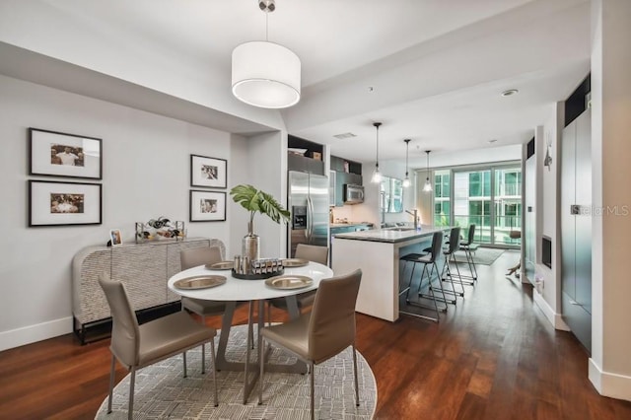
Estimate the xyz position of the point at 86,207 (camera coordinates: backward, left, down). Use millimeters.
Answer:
(-2936, 2405, -26)

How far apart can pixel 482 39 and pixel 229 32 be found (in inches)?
89.5

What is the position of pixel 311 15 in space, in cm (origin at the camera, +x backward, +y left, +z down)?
(-224, 4, -156)

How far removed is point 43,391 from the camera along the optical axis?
1.93 m

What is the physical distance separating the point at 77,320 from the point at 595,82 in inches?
191

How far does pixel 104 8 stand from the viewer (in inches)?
86.0

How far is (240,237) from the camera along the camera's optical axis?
441 centimetres

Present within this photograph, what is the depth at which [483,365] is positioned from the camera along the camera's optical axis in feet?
7.42

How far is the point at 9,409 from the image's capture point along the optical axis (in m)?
1.76

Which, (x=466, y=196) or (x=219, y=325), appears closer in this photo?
(x=219, y=325)

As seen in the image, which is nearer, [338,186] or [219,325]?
[219,325]

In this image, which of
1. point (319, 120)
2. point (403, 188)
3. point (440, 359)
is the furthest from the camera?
point (403, 188)

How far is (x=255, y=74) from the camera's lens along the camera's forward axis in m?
1.85

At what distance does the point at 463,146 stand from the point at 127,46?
5.14 meters

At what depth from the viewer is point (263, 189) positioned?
4.36 meters

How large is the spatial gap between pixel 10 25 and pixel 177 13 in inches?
43.8

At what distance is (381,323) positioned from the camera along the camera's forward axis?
308 cm

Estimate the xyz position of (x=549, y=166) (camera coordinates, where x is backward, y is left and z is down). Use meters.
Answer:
(-3.26, -2.73, -0.51)

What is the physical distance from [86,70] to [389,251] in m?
3.31

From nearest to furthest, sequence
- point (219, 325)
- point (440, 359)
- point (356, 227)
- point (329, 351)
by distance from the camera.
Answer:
1. point (329, 351)
2. point (440, 359)
3. point (219, 325)
4. point (356, 227)

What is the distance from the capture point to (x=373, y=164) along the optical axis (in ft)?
22.9

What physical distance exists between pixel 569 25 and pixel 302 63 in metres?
2.26

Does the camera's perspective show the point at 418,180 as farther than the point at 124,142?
Yes
